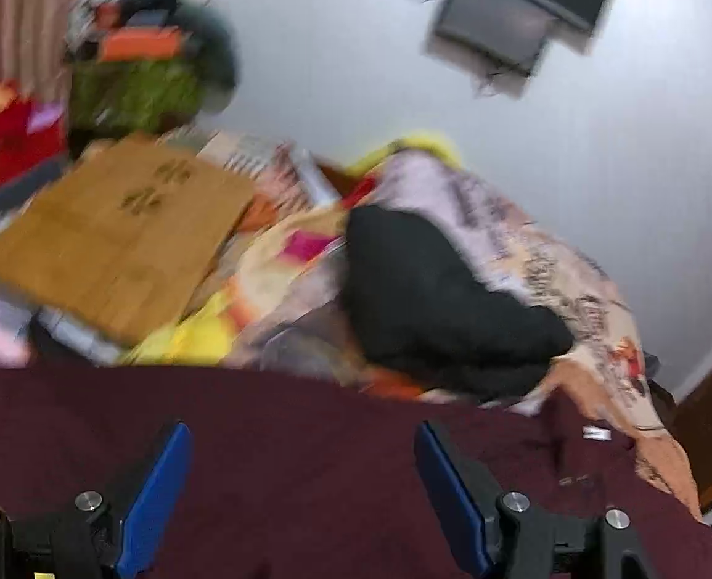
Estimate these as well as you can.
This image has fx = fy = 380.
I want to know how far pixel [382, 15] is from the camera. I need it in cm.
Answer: 115.7
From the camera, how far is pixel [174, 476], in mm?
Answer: 85
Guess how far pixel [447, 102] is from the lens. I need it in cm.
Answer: 131.0
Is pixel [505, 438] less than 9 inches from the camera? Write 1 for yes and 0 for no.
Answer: 0
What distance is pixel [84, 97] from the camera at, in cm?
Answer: 101.3
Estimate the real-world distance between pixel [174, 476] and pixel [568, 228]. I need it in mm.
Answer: 1729
